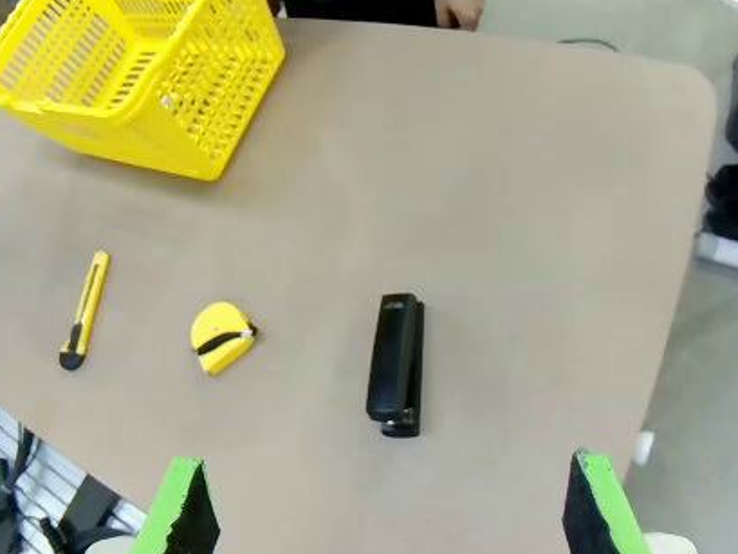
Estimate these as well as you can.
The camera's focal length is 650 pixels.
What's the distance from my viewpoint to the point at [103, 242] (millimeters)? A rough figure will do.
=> In this image, the depth of the point at [103, 242] is roughly 755 mm.
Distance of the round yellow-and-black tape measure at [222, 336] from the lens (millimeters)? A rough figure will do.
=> The round yellow-and-black tape measure at [222, 336] sits 617 mm from the camera.
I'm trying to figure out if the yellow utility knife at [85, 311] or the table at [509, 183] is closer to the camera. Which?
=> In the comparison between the yellow utility knife at [85, 311] and the table at [509, 183], the closer to the camera is the table.
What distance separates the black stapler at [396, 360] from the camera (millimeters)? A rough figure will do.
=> The distance between the lens and the black stapler at [396, 360] is 526 mm.
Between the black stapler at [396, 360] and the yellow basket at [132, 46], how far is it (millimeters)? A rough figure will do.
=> In the real scene, the yellow basket at [132, 46] and the black stapler at [396, 360] are separated by 636 mm, point to point.
